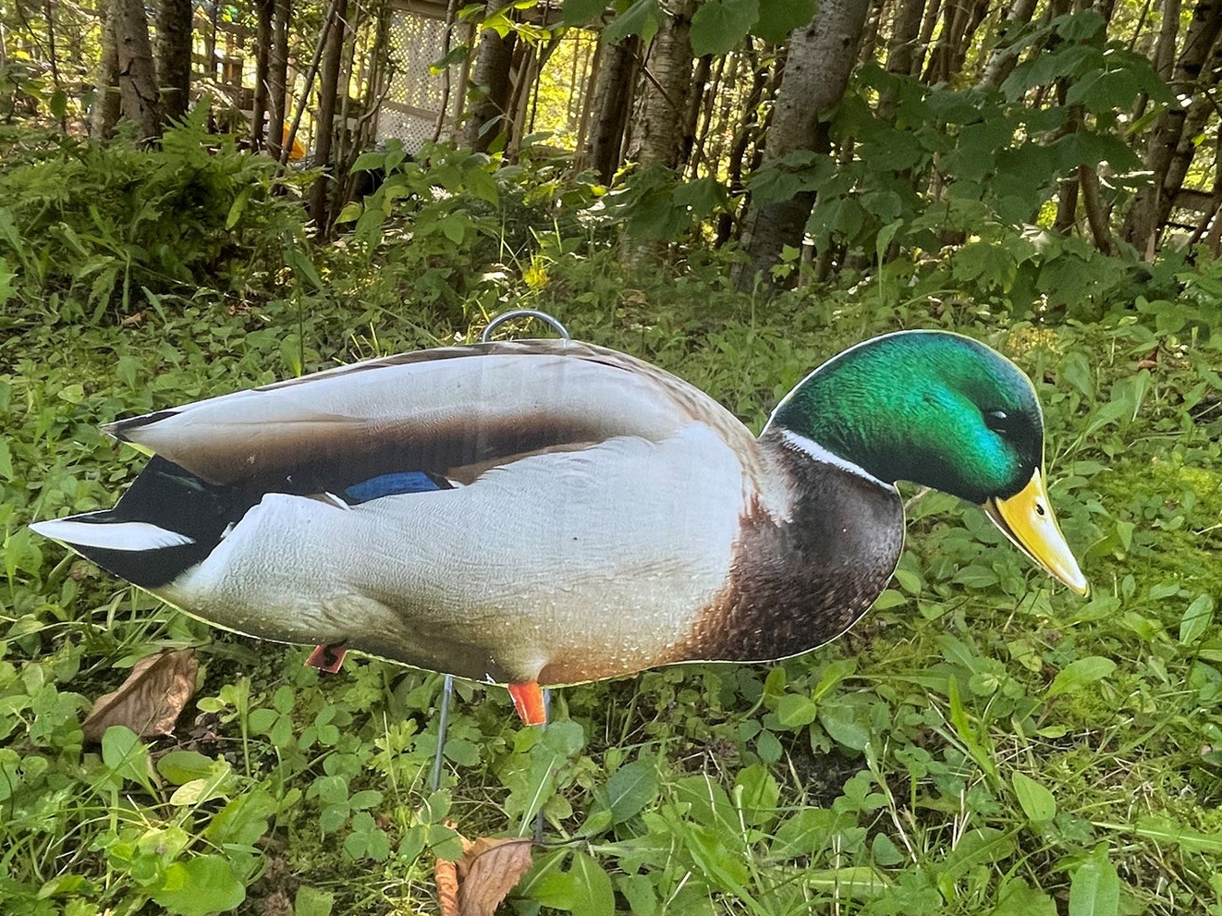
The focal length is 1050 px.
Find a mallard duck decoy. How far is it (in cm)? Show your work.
Pixel: (566, 505)
Edge pixels: (33, 527), (1040, 476)
Size in pixels = sqrt((1040 - 33)**2 + (527 - 476)**2) = 1008 px
Real size ~ 54.0 cm
Depth = focal length * real size / size in pixels = 1050 * 54.0 / 1008 = 56.2 cm
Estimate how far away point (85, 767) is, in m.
0.552
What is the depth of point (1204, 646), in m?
0.644
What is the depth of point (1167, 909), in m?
0.530
